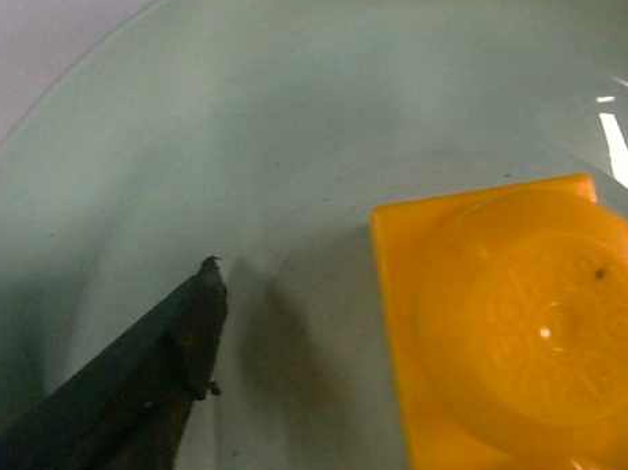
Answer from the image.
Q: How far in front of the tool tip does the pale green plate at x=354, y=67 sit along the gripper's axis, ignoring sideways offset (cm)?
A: about 3.2 cm
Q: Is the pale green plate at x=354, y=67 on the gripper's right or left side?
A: left
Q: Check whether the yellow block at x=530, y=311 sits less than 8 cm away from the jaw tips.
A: yep
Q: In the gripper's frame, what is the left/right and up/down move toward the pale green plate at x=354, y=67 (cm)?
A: left by 1.5 cm, up by 3.3 cm
